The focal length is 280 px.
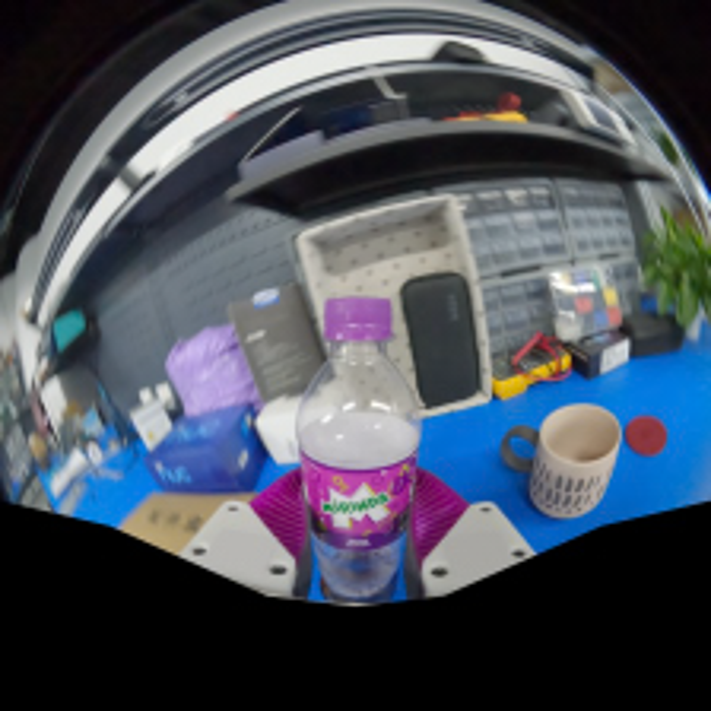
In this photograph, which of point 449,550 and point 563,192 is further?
point 563,192

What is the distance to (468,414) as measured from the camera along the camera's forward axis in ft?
1.410

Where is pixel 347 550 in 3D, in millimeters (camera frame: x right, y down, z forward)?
(-4, 97, 112)

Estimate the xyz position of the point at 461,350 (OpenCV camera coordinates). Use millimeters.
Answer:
(167, -6, 419)

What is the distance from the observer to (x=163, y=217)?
64.7 centimetres

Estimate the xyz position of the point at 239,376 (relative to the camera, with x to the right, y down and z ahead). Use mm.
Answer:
(-228, 42, 509)

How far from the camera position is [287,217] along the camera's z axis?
2.046 feet

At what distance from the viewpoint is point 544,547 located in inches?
6.36

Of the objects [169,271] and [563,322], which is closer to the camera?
[563,322]

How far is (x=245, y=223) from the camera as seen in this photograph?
25.12 inches

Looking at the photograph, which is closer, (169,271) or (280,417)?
(280,417)

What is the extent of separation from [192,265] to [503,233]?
80.9 centimetres

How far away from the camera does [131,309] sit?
77.1 centimetres

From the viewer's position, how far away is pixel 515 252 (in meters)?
0.441

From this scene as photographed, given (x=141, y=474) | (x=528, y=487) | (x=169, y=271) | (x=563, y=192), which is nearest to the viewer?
(x=528, y=487)

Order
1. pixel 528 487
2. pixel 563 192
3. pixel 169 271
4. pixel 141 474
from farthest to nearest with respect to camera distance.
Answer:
1. pixel 169 271
2. pixel 141 474
3. pixel 563 192
4. pixel 528 487

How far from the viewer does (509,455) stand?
0.267 m

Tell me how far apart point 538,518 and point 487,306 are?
1.280 feet

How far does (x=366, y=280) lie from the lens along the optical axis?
475 millimetres

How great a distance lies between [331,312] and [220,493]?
1.316 ft

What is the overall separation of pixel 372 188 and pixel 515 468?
62.6cm

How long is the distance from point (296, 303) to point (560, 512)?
494 mm

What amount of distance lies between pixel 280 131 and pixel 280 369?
1.457ft
